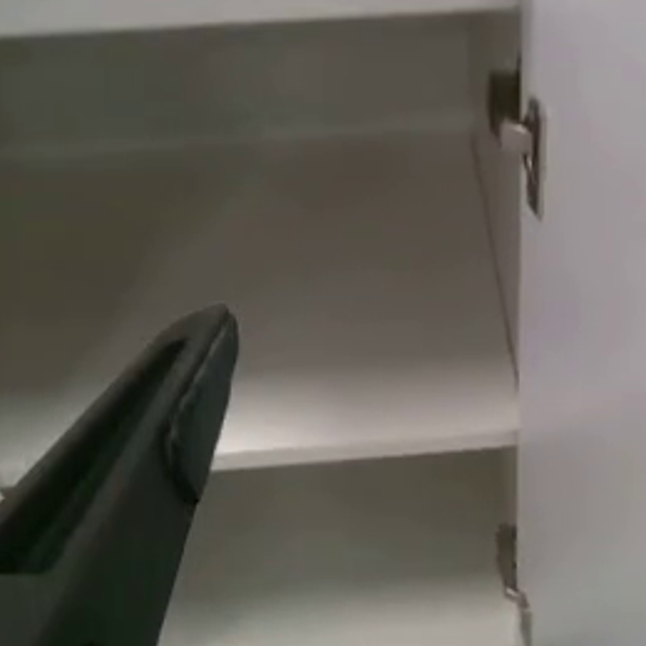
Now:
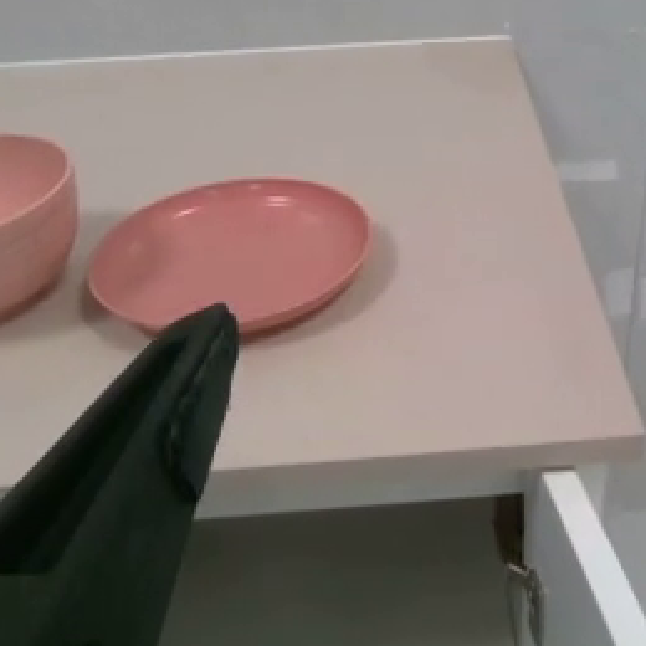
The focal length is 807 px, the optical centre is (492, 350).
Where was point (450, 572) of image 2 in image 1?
[440, 303]
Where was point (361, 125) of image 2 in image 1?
out of view
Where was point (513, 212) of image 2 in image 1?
out of view
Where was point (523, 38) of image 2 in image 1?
out of view
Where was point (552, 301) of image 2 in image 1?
out of view
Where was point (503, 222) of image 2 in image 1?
out of view
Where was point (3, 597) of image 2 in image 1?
on the gripper
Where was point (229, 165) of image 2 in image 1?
out of view
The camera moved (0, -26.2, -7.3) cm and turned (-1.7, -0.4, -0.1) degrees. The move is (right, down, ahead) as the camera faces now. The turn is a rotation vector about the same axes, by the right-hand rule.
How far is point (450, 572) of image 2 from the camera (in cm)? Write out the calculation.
In image 1: (440, 303)
Lens distortion: small
With the camera's turn undone = (440, 303) rotated by (1.7, 0.4, 0.1) degrees = (446, 279)
Disparity in y = 279 − 572 = -293 px
Pixels from centre = 279 − 350 = -71 px
Depth = (focal length × move down − pixels from centre × move ahead) ÷ disparity = (807 × (-26.2) − (-71) × (-7.3)) ÷ (-293) = (-21143.4 − 518.3) ÷ (-293) = -21661.7 ÷ (-293) = 73.9 cm
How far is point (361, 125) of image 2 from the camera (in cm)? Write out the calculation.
In image 1: out of view, so can't triangulate
Depth ≈ 65.1 cm
